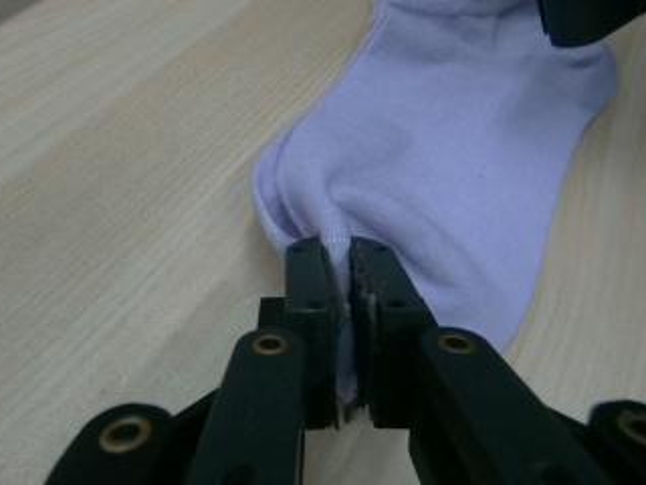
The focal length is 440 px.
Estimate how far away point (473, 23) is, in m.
0.18
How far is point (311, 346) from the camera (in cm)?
7.3
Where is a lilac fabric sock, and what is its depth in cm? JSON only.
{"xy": [418, 164], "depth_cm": 13.1}
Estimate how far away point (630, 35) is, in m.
0.21
